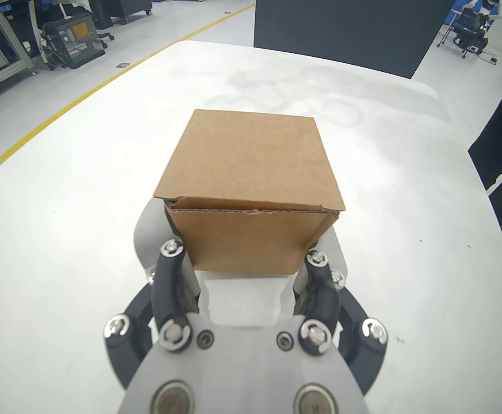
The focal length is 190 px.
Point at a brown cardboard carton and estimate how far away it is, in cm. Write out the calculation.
Pixel: (248, 189)
Opposite edges: (157, 187), (341, 197)
Size in pixels = √((341 − 157)² + (197 − 187)²) = 184 px
True size ≈ 8.1 cm
Distance = focal length × true size / size in pixels = 190 × 8.1 / 184 = 8.4 cm
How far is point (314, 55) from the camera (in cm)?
81.2
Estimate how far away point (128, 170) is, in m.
0.209
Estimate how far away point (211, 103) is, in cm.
28.8
